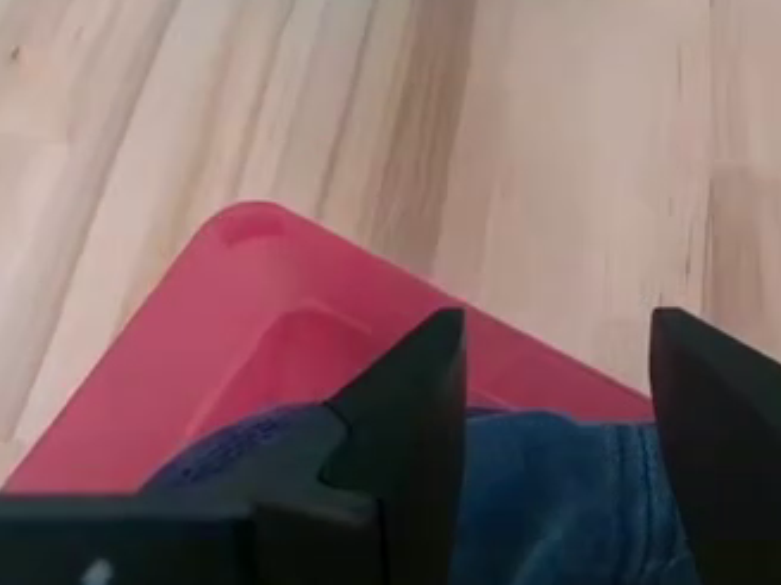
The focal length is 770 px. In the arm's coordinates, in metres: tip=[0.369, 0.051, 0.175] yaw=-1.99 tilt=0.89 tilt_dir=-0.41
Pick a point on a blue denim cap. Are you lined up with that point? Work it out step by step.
Blue denim cap: pixel (555, 517)
Spot straight below the gripper: (544, 454)
Offset right in the picture ≈ 0.002 m
Offset up in the picture ≈ -0.012 m
Picture right, in the arm's axes = (cos(yaw), sin(yaw)) = (cos(-1.99), sin(-1.99)) = (-0.407, -0.913)
Picture up, in the arm's axes = (-sin(yaw), cos(yaw)) = (0.913, -0.407)
Move = offset right × picture right + offset up × picture up = 0.002 × (-0.407, -0.913) + (-0.012) × (0.913, -0.407) = (-0.012, 0.003) m
Goal = tip + move = (0.369, 0.051) + (-0.012, 0.003) = (0.357, 0.054) m
Distance to move = √((-0.012)² + 0.003²) = 0.012 m
Lined up (within 0.02 m)? 0.012 < 0.02, so yes
